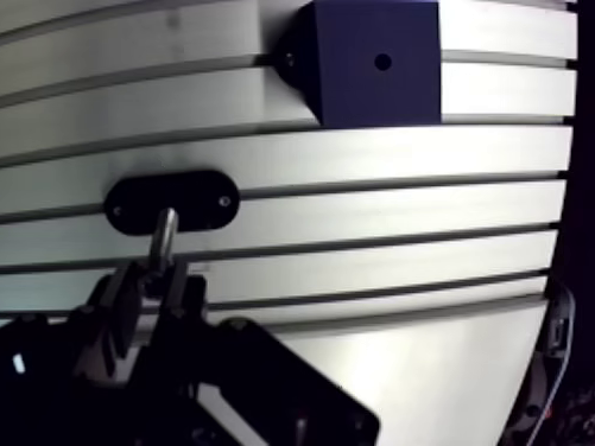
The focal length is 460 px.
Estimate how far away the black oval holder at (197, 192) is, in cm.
35.6
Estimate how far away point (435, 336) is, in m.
0.392
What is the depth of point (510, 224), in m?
0.351
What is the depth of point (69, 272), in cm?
38.0
